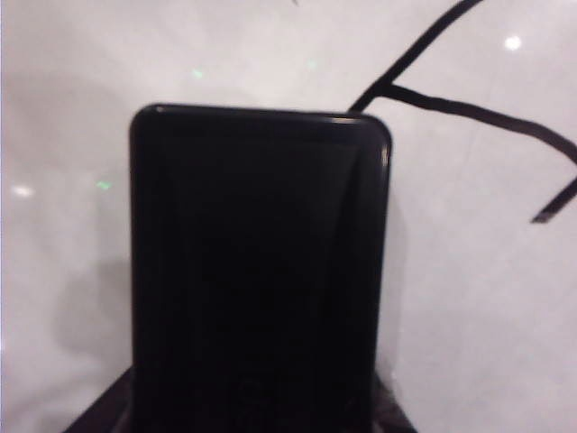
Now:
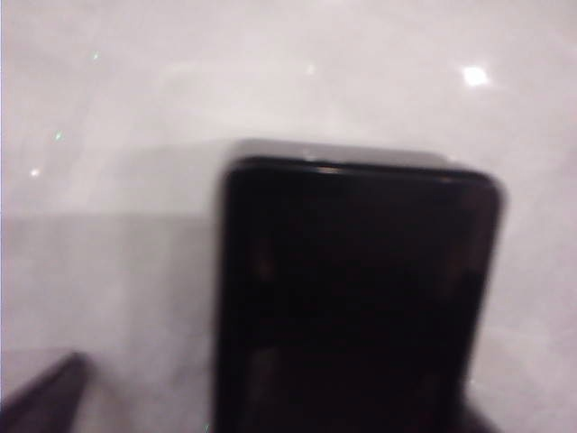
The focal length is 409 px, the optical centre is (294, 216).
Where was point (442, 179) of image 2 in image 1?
moved
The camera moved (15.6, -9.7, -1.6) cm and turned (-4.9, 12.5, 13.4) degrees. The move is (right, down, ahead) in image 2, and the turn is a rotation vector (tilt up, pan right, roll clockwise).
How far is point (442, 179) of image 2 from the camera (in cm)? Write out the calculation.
Match in image 1: it moved, so can't triangulate
Estimated depth ≈ 8.1 cm
